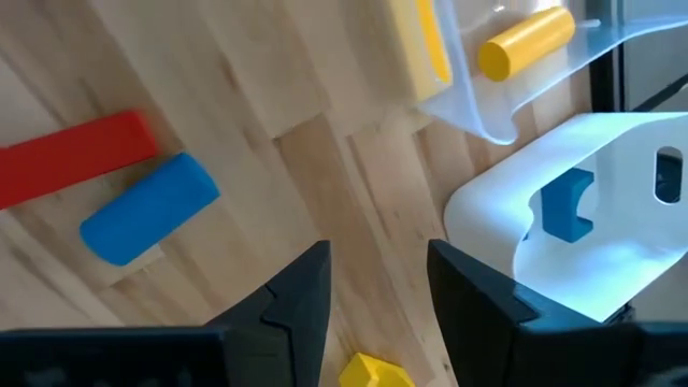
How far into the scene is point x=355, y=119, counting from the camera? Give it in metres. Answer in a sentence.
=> It's about 0.233 m away.
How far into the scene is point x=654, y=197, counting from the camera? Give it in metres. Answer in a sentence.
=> It's about 0.314 m away.
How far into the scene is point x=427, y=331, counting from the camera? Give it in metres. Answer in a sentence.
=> It's about 0.322 m away.
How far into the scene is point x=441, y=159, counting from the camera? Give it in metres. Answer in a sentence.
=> It's about 0.271 m away.
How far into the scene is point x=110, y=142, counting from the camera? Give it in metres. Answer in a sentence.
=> It's about 0.171 m away.
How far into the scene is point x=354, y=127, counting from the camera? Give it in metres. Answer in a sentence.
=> It's about 0.235 m away.
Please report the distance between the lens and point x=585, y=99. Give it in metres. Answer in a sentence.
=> That's 0.316 m.
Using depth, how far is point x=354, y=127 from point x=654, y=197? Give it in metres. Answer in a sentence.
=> That's roughly 0.290 m.
